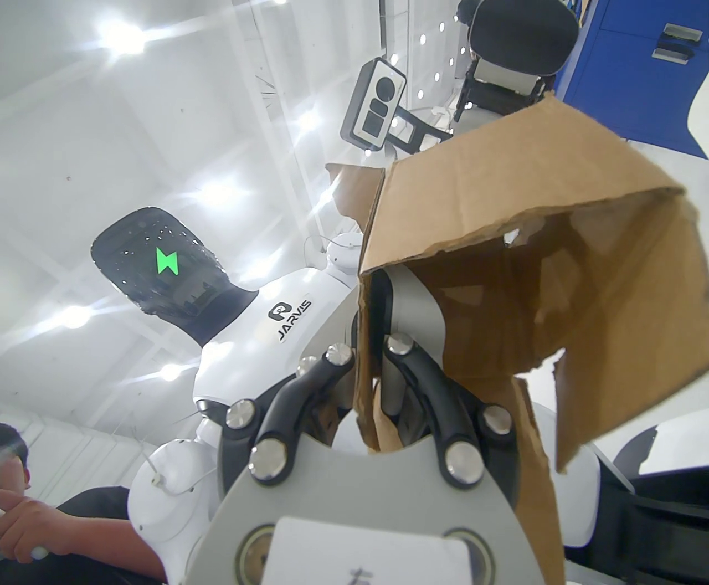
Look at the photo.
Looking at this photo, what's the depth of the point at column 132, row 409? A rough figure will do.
11 feet
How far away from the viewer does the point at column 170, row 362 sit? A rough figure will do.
12 feet
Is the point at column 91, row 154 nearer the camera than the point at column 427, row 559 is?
No
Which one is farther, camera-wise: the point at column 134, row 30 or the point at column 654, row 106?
The point at column 134, row 30
